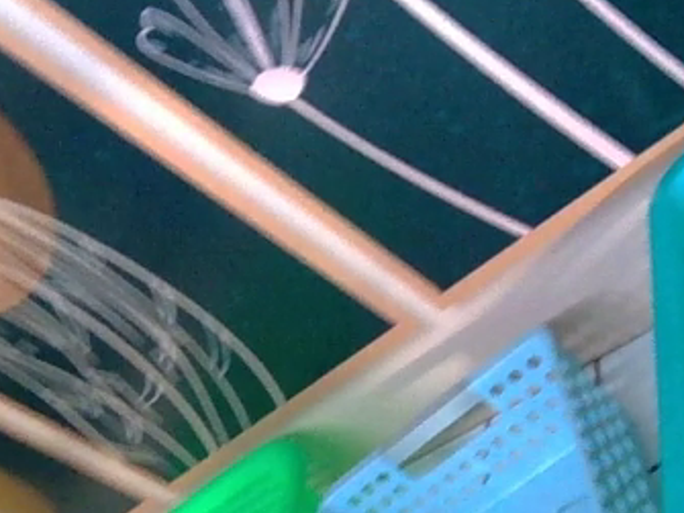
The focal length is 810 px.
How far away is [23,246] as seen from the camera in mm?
545

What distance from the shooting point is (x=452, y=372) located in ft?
1.844

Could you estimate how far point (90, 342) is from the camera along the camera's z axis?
1.976 feet

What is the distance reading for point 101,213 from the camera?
1.691ft

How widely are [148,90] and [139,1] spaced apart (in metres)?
0.052

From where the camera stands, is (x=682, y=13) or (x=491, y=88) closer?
(x=682, y=13)

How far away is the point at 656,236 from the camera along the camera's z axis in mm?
382

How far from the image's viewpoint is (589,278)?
485 mm

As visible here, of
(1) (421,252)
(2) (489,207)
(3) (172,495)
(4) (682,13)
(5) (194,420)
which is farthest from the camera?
(3) (172,495)

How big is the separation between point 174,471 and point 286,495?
179 mm

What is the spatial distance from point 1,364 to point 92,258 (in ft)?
0.528

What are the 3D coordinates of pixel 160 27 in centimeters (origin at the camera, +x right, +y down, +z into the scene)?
(-9.3, -11.7, 42.2)

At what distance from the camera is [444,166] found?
0.450 metres

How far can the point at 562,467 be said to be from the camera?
0.490 metres

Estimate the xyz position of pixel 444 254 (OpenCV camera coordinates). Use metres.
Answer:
(0.063, -0.001, 0.492)

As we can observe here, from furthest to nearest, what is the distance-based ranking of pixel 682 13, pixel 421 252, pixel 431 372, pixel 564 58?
pixel 431 372
pixel 421 252
pixel 564 58
pixel 682 13

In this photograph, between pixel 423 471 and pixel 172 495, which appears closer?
pixel 423 471

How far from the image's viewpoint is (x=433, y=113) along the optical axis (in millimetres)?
428

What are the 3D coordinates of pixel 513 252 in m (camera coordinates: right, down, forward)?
(0.104, -0.002, 0.482)

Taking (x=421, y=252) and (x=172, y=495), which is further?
(x=172, y=495)

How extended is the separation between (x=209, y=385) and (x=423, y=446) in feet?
0.614

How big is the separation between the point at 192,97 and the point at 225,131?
0.026 meters

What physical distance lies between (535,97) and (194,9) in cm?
17.9
